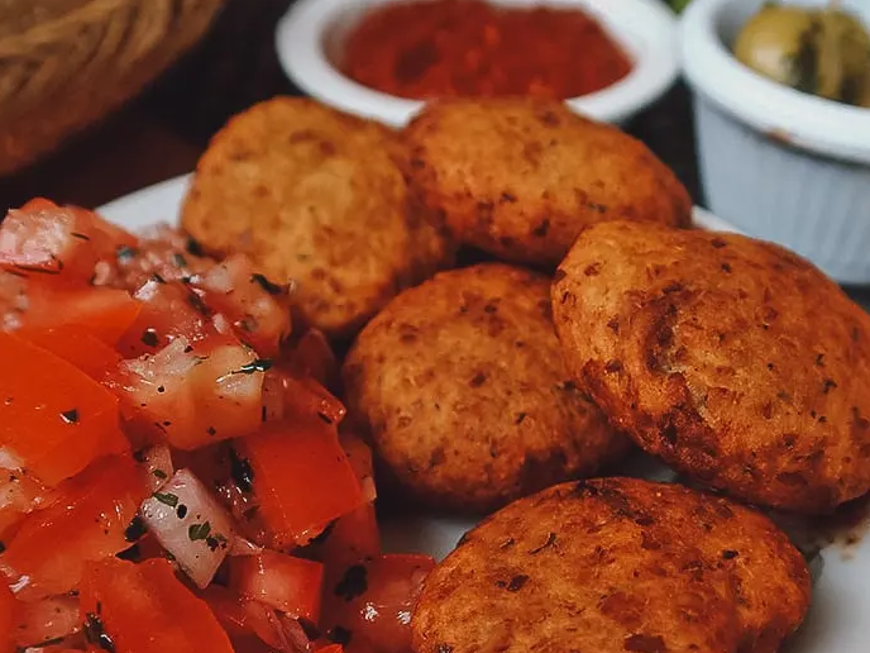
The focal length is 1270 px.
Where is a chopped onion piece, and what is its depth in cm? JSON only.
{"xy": [191, 525], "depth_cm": 21.6}
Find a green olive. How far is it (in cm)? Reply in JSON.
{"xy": [780, 46], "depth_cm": 34.2}
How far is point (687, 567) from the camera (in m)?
0.21
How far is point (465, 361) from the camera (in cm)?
24.4
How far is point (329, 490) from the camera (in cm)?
22.5
